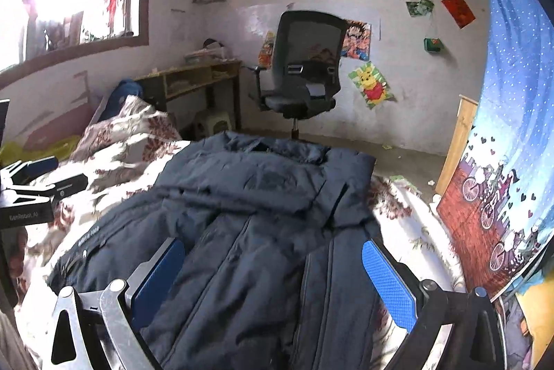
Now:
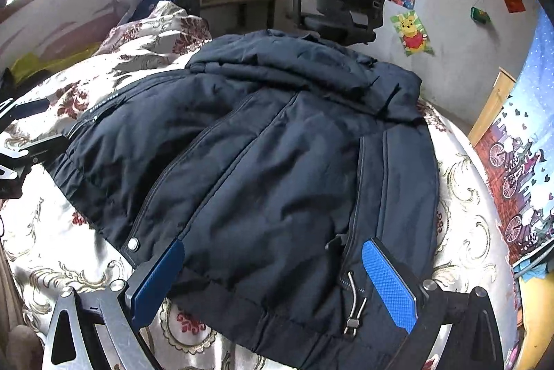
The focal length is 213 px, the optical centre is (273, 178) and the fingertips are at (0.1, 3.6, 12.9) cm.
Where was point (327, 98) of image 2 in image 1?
[276, 219]
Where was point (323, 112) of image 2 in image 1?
[271, 240]
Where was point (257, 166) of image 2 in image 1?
[215, 306]
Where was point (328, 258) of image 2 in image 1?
[275, 367]
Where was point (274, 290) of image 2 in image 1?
out of view
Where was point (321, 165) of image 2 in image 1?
[265, 299]
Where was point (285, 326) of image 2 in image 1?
out of view
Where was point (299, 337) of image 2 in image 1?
out of view
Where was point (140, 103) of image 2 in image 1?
[119, 247]
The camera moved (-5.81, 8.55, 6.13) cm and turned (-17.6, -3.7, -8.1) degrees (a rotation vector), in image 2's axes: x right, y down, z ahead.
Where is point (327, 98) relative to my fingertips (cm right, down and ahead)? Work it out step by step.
In image 1: (276, 219)
Lens distortion: too large to triangulate
Depth ≈ 31.0 cm
Right of the camera ≈ 8.4 cm
Down from the camera ≈ -12.5 cm
From the fingertips = (right, down, depth) - fingertips = (8.4, -12.5, 31.0) - (0.1, 3.6, 12.9) = (8.3, -16.1, 18.1) cm
Would the fingertips close on that exact spot? no
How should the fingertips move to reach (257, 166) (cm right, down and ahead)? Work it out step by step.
In image 1: (215, 306)
Lens distortion: too large to triangulate
Depth ≈ 21.0 cm
Right of the camera = (x - centre x) × depth / focal length = (257 - 273) × 21.0 / 213 = -1.6 cm
Down from the camera = (y - centre y) × depth / focal length = (166 - 178) × 21.0 / 213 = -1.2 cm
From the fingertips = (right, down, depth) - fingertips = (-1.6, -1.2, 21.0) - (0.1, 3.6, 12.9) = (-1.7, -4.8, 8.1) cm
Would the fingertips close on that exact spot? no
